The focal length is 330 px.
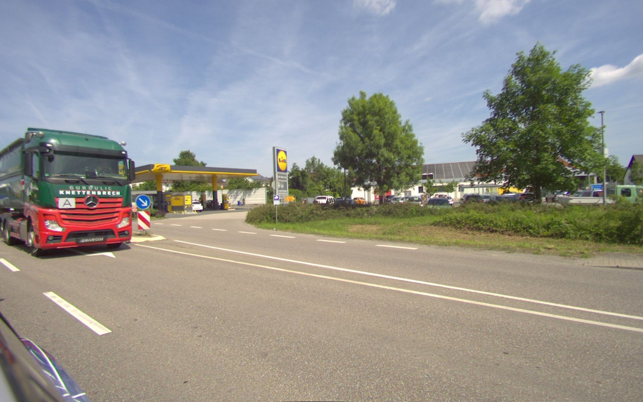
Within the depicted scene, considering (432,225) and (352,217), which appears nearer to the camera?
(432,225)

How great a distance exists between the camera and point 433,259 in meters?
8.47

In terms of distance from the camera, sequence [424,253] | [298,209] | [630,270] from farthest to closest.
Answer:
[298,209]
[424,253]
[630,270]

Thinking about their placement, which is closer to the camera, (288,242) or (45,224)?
(45,224)

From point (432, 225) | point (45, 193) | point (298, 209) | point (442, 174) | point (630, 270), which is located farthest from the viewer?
point (442, 174)

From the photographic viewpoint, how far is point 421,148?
67.0 feet

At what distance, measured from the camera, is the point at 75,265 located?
28.0ft

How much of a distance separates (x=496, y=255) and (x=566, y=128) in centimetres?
1258

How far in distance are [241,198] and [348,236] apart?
180 ft

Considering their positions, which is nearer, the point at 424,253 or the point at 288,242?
the point at 424,253

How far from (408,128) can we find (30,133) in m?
19.5

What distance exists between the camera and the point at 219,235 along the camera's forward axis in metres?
16.7

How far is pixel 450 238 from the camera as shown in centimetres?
1358

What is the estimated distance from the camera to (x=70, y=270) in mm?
7872

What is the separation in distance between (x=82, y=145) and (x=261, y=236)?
309 inches

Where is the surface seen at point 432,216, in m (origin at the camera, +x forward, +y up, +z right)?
(16.21, -0.78, 5.62)

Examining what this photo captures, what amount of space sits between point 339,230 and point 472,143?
10543mm

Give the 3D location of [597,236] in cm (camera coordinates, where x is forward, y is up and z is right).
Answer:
(1174, -123, 987)

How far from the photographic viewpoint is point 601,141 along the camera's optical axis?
59.0ft

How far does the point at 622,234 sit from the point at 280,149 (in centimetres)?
2296

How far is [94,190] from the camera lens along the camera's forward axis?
10.9m

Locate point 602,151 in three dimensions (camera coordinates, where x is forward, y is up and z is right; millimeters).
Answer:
(18679, 2619, 15980)

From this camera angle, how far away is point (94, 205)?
1091 centimetres
